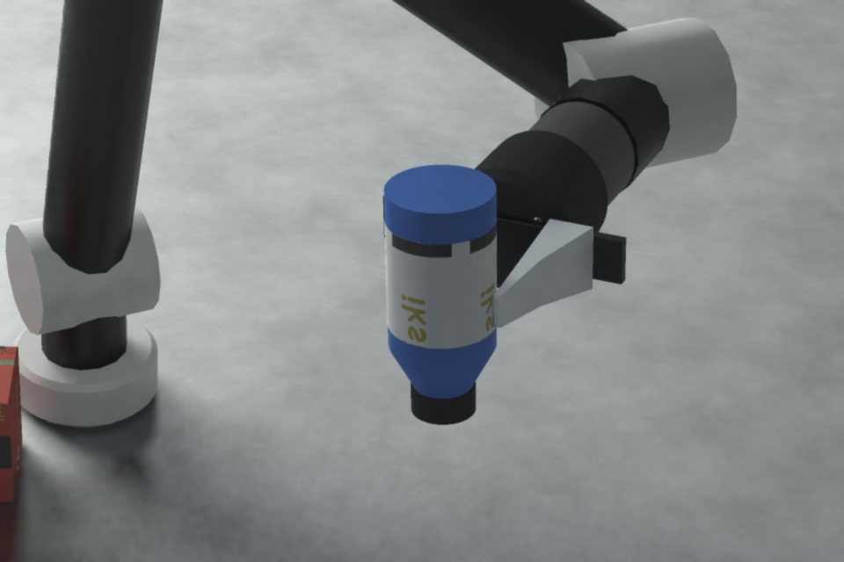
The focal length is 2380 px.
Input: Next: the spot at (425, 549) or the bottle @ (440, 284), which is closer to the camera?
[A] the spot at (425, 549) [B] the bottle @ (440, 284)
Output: B
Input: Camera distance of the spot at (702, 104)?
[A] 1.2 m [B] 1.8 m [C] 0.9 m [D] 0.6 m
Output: A
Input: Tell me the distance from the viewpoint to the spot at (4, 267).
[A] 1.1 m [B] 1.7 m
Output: B
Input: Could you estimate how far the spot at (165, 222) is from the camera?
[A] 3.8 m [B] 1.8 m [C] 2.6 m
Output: B
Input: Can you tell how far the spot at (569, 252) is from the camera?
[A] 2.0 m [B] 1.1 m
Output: B
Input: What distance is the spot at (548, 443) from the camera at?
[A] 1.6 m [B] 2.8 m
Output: A
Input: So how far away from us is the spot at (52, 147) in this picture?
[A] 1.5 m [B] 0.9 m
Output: A
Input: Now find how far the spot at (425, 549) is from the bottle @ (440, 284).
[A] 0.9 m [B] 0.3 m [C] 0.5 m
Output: C
